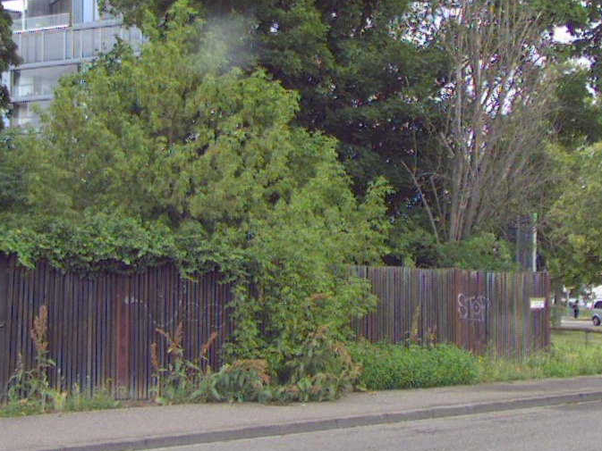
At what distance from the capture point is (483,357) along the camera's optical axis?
17.9 m

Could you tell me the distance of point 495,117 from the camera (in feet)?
66.8

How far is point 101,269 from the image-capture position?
11813 millimetres

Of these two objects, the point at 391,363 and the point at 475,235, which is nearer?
the point at 391,363

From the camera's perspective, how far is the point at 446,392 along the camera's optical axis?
13.7m

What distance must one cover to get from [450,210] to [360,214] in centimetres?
190

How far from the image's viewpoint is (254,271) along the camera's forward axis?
13.7 m

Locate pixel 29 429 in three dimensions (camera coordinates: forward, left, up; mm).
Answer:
(8704, 2794, -2027)

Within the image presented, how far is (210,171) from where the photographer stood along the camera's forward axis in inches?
621

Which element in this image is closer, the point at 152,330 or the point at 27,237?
the point at 27,237

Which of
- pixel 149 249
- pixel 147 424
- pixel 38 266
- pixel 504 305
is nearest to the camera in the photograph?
pixel 147 424

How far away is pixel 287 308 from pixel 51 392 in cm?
396

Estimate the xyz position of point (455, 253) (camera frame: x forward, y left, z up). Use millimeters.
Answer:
(18889, -3059, -572)

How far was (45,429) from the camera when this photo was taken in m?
8.83

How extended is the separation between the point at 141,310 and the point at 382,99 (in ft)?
29.7

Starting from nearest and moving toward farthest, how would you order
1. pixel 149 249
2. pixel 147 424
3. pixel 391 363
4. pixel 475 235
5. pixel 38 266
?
pixel 147 424, pixel 38 266, pixel 149 249, pixel 391 363, pixel 475 235

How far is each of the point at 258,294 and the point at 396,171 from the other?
26.1 feet

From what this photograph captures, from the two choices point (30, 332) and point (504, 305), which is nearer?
point (30, 332)

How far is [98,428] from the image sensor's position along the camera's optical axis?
29.8 ft

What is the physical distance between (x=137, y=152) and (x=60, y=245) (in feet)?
14.0

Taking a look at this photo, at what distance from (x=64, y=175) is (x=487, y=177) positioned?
9.00 metres

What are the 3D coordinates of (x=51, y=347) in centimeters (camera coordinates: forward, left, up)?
(1116, 326, -154)

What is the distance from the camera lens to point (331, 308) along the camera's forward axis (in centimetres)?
1397
